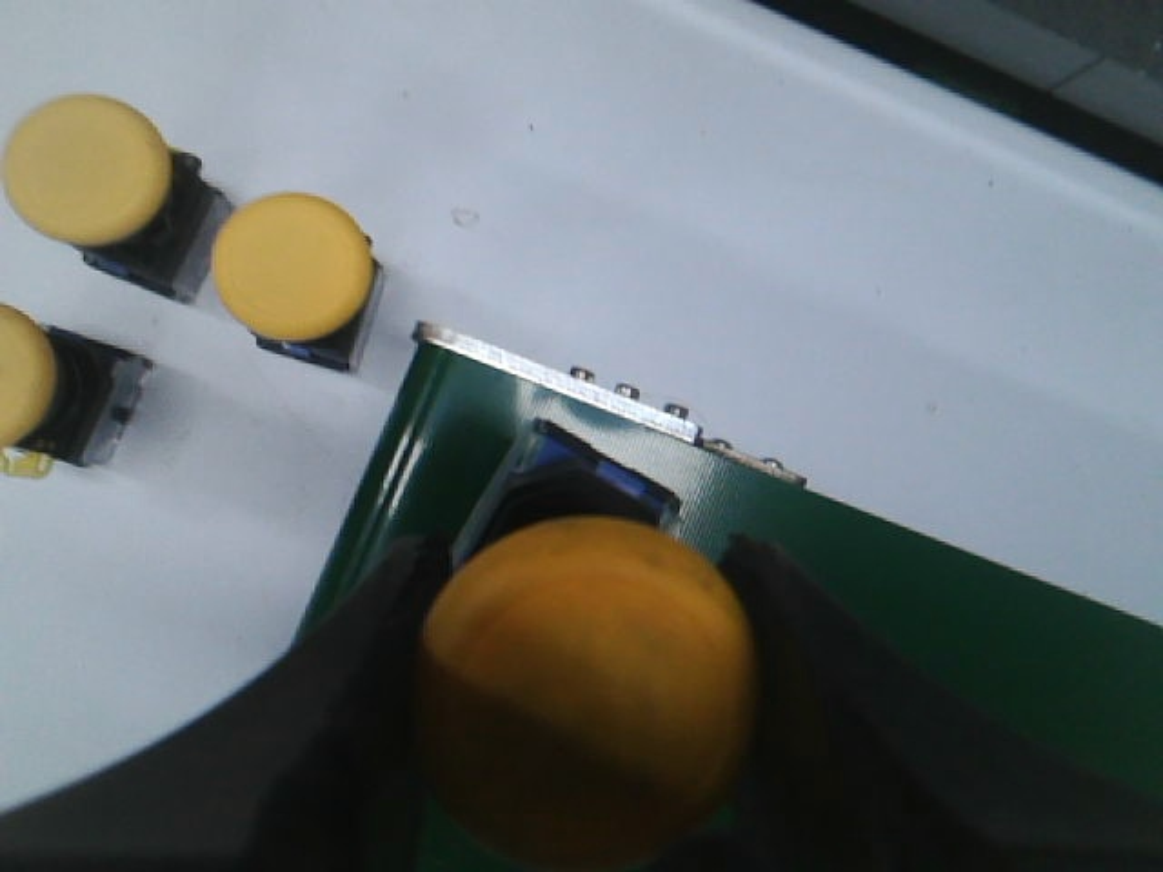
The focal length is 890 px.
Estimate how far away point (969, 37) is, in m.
0.317
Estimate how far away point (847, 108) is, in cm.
33.2
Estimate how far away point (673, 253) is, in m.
0.316
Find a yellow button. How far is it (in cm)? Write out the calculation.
Position in the image: (86, 158)
Opposite edges: (63, 241), (110, 99)
Apparent span = sqrt((110 - 63)**2 + (241 - 99)**2) = 150 px
Physical span ~ 3.7 cm
Distance = focal length * physical span / apparent span = 890 * 3.7 / 150 = 22.0 cm
